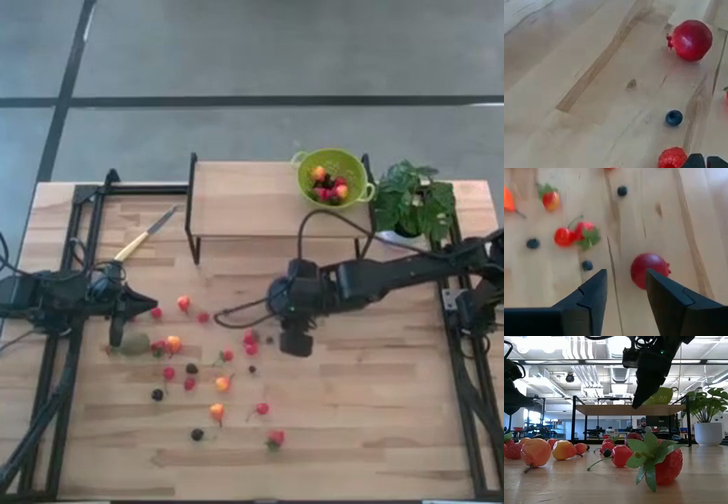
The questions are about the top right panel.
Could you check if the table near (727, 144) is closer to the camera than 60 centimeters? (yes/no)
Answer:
Yes
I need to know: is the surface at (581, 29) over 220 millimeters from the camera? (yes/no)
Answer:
Yes
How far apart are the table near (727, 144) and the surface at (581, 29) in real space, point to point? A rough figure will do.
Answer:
Best guess: 22 centimeters.
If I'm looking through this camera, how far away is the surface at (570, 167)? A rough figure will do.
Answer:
Looks like 24 centimeters.
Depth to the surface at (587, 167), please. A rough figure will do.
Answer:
Close to 24 centimeters.
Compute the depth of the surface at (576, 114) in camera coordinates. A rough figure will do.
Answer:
28 centimeters, roughly.
